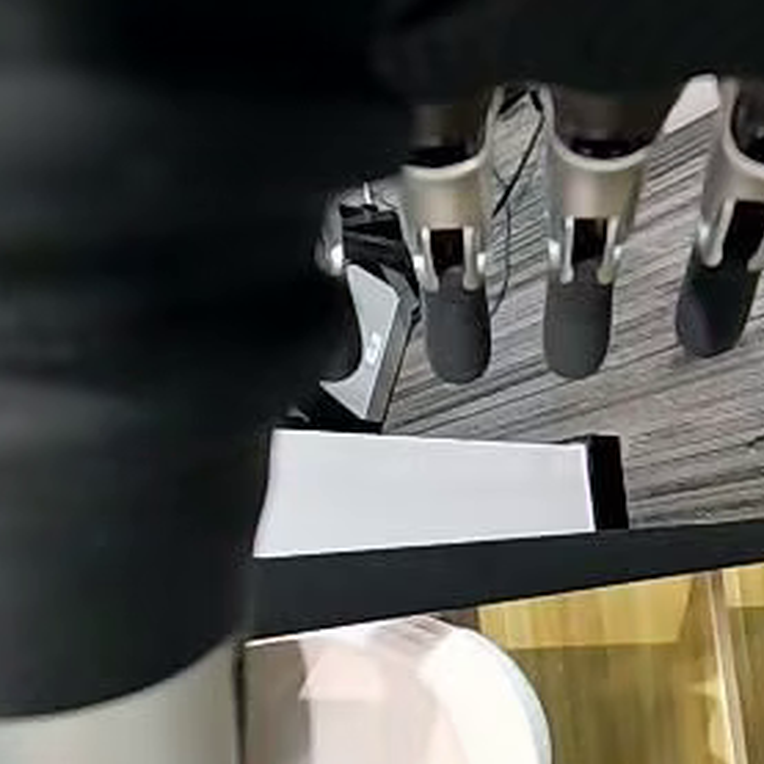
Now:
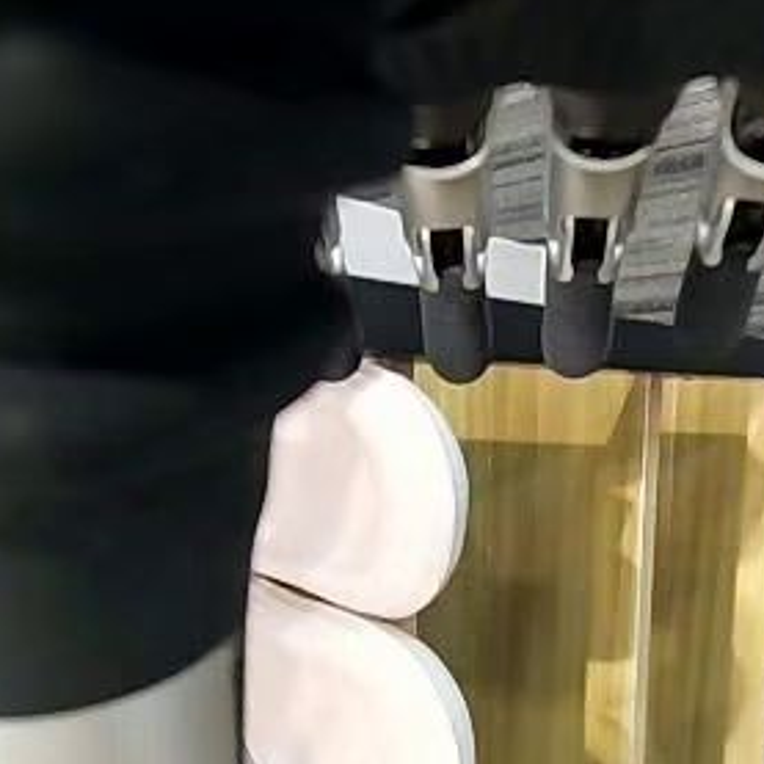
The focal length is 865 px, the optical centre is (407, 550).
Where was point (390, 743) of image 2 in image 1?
out of view
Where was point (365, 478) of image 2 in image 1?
[441, 731]
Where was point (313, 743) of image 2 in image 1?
out of view
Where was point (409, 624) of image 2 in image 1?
out of view
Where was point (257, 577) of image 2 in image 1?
out of view
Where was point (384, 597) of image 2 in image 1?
out of view
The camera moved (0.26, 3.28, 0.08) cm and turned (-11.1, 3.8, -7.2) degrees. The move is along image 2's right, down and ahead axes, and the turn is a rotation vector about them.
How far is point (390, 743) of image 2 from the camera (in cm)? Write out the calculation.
In image 1: out of view, so can't triangulate
Depth ≈ 34.5 cm
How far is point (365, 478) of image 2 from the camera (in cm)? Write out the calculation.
In image 1: (441, 731)
Lens distortion: small
With the camera's turn undone = (441, 731) rotated by (11.1, -3.8, 7.2) degrees = (371, 560)
Parallax in y = 560 - 478 = 82 px
Pixels from centre = 560 - 550 = 10 px
Depth = (focal length · move down - pixels from centre · move ahead) / parallax = (865 · 3.28 - 10 · 0.08) / 82 = (2837.2 - 0.8) / 82 = 2836.4 / 82 = 34.6 cm
